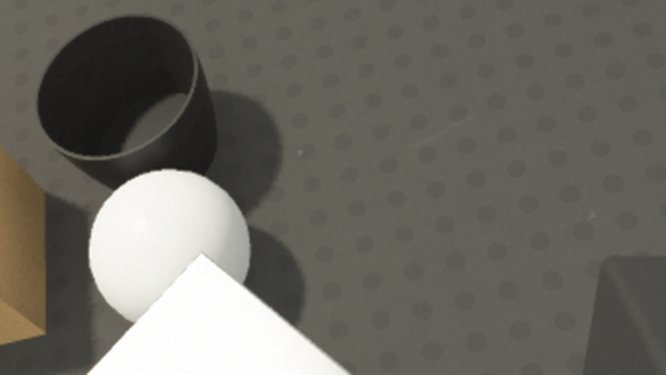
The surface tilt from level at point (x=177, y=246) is 35 degrees.
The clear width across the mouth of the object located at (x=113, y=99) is 8 centimetres.
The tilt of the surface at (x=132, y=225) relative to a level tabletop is 9 degrees.
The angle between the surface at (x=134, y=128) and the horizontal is 0 degrees.
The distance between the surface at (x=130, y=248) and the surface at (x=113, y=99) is 13 centimetres.
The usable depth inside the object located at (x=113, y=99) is 6 centimetres.
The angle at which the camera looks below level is 59 degrees.
